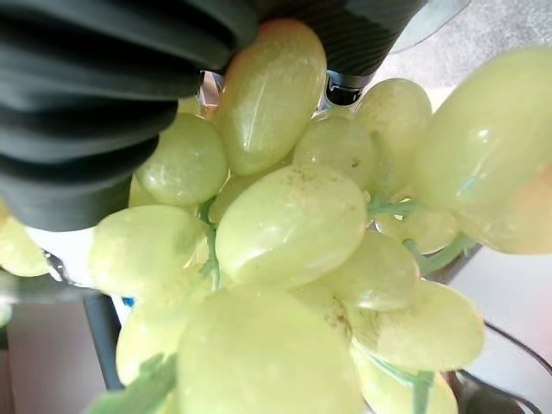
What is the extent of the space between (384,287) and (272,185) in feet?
0.114

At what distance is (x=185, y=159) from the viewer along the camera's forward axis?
6.8 centimetres

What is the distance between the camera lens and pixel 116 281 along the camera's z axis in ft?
0.226

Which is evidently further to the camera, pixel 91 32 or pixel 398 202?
pixel 398 202

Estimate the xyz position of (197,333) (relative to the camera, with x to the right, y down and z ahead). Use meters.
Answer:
(-0.016, 0.027, 0.066)

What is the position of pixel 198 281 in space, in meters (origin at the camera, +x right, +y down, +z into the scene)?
(-0.018, 0.016, 0.075)

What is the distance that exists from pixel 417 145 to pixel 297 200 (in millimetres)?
39

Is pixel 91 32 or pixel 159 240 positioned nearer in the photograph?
pixel 91 32

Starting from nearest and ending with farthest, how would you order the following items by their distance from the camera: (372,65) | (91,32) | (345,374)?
(91,32)
(345,374)
(372,65)

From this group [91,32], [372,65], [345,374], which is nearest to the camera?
[91,32]

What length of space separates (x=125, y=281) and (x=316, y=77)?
0.067 meters

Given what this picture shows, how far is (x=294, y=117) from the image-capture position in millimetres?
64

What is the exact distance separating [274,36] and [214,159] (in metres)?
0.030

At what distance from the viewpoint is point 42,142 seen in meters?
0.050

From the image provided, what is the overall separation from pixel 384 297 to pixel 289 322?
0.023m

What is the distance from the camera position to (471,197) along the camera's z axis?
65mm

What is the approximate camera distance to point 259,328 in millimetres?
61

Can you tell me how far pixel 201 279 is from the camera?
0.075 metres

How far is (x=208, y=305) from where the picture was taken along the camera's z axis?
6.9cm

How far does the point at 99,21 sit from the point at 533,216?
93 mm

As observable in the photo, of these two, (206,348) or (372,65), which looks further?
(372,65)

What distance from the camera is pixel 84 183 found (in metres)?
0.058

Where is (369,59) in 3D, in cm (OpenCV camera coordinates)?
(3.2, -4.9, 8.4)
